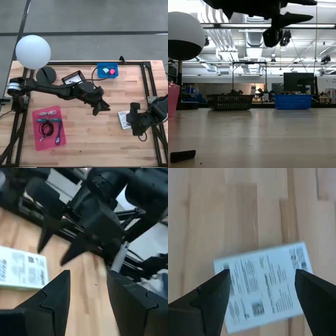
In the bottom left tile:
Right or left: which way to slide the gripper toward the packet at (x=17, y=269)?
Options: left | right
Answer: left
Measured only along the gripper's pointing direction, how far away from the fingertips is the packet at (x=17, y=269)?
Options: 19 cm | 33 cm | 11 cm | 6 cm
Answer: 19 cm
